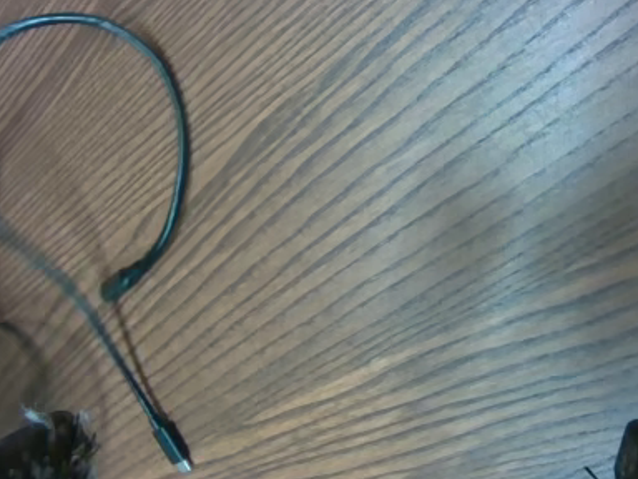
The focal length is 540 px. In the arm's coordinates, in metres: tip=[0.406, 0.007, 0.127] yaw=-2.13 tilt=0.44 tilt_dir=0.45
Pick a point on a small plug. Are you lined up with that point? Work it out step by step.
Small plug: pixel (170, 439)
Where the gripper would land: (483, 272)
Gap right in the picture ~ -0.169 m
Gap up in the picture ~ -0.114 m
Picture right, in the arm's axes = (cos(yaw), sin(yaw)) = (cos(-2.13), sin(-2.13)) = (-0.531, -0.848)
Picture up, in the arm's axes = (-sin(yaw), cos(yaw)) = (0.848, -0.531)
Move = gap right * picture right + gap up * picture up = -0.169 * (-0.531, -0.848) + (-0.114) * (0.848, -0.531) = (-0.007, 0.204) m
New position = tip + move = (0.406, 0.007) + (-0.007, 0.204) = (0.399, 0.211) m
Length of the move = sqrt((-0.007)**2 + 0.204**2) = 0.204 m
Lined up (within 0.02 m)? 0.204 >= 0.02, so no
